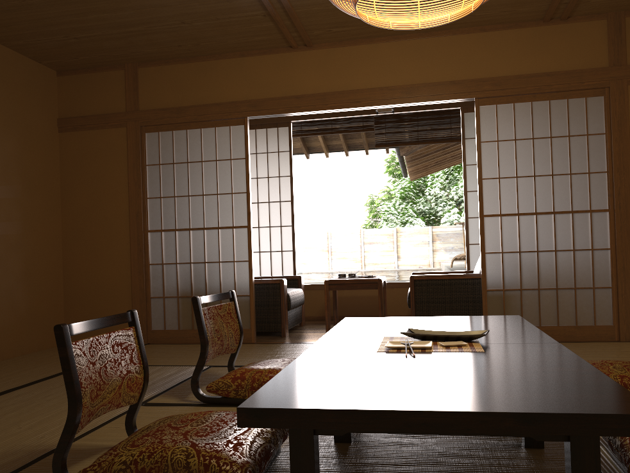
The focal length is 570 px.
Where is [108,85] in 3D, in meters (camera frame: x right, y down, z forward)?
(-1.86, -1.36, 5.16)

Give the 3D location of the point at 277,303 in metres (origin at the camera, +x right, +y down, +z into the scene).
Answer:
(-0.34, 0.61, 5.17)

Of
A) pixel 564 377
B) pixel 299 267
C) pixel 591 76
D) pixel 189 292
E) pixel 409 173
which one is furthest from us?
pixel 299 267

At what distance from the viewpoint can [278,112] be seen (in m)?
4.84

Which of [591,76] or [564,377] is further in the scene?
[591,76]

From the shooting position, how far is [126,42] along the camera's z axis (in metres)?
4.63

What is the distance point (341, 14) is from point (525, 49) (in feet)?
4.87

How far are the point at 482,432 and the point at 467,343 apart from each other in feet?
3.03

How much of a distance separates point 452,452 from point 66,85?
4.75m

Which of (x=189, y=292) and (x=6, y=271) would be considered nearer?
(x=6, y=271)

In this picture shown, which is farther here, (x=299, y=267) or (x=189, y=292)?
(x=299, y=267)

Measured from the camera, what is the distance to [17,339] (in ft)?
15.1

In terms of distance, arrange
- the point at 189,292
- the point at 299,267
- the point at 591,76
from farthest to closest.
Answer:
the point at 299,267 > the point at 189,292 > the point at 591,76

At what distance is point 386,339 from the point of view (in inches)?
97.8

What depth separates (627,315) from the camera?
427cm

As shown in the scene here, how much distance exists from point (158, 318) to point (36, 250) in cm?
398

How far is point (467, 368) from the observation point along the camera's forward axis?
5.97 ft

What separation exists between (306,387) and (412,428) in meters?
0.38

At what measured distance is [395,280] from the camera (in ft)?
26.0

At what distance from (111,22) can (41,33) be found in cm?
60

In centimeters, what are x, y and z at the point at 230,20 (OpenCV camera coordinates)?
(-63, -161, 426)

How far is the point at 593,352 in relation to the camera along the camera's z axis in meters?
3.90

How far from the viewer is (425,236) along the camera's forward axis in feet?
40.1
